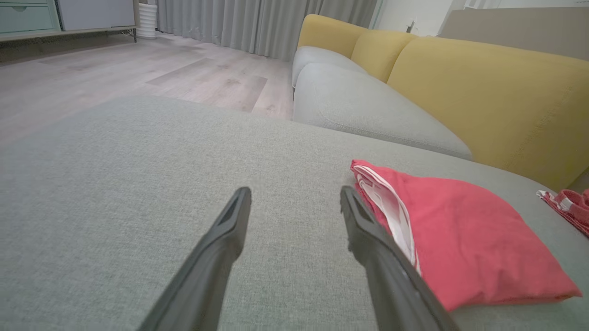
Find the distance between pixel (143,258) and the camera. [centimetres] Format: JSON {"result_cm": 17.2}
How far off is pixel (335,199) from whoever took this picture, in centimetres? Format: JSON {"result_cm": 26.7}
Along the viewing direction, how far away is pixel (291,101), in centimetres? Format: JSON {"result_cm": 182.3}
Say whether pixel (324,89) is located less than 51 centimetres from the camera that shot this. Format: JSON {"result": false}
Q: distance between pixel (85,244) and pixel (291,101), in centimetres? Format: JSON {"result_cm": 178.3}
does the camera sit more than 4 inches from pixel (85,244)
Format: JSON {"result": true}
